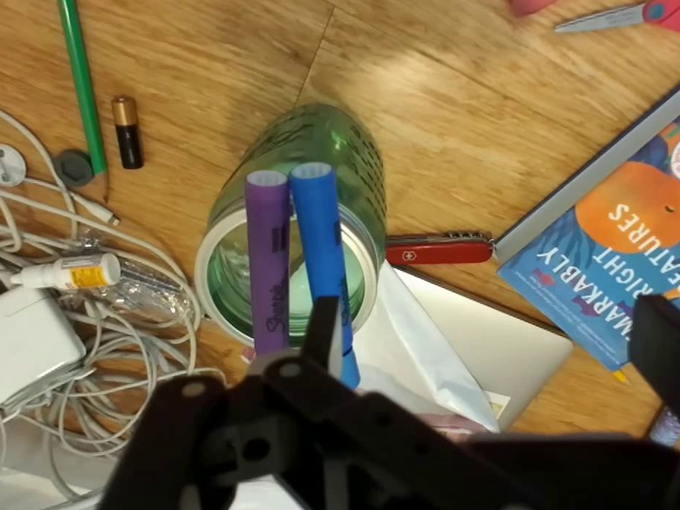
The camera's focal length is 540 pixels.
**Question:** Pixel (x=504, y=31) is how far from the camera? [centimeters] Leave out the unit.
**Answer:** 34.8

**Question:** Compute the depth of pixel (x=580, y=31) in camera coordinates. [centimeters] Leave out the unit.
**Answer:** 34.4

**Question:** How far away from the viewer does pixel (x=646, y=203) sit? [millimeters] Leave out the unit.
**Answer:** 362

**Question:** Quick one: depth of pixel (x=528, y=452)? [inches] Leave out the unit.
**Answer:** 3.5

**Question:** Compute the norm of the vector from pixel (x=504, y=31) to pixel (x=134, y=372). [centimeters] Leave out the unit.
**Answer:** 41.7

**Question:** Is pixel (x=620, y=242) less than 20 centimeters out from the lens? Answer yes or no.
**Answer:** No

